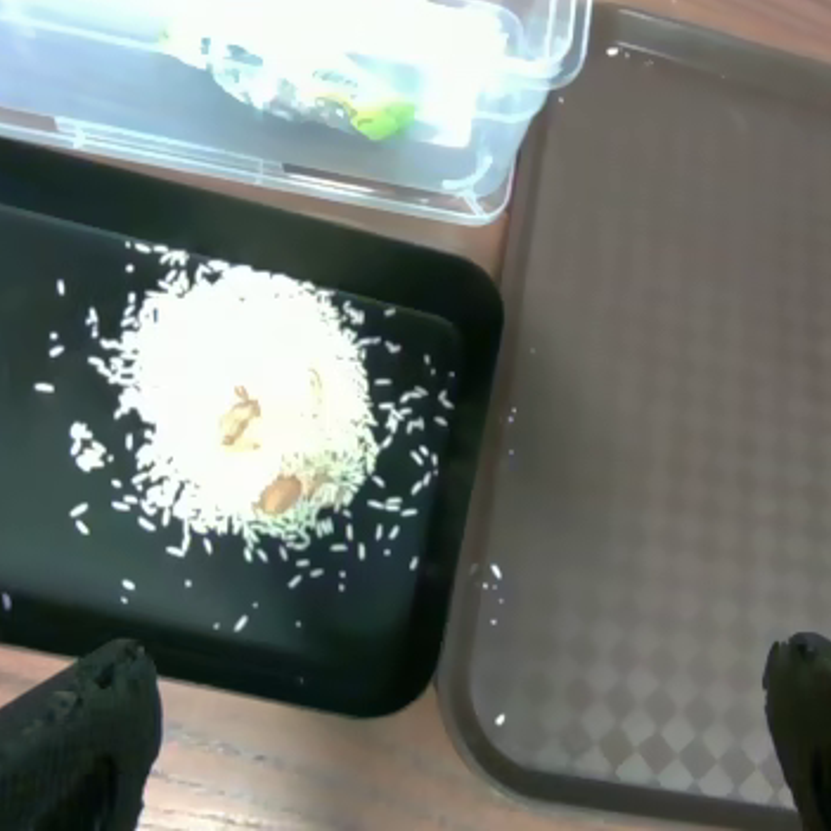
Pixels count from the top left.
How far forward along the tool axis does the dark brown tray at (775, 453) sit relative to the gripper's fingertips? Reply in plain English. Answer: The forward distance from the fingertips along the gripper's axis to the dark brown tray at (775, 453) is 253 mm.
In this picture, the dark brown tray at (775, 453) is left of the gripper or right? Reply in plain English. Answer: Relative to the end effector, the dark brown tray at (775, 453) falls on the right.
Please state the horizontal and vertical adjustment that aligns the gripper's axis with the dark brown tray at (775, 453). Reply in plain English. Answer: To line the gripper up with the dark brown tray at (775, 453) in its own frame, it should move 153 mm to the right and 111 mm down.
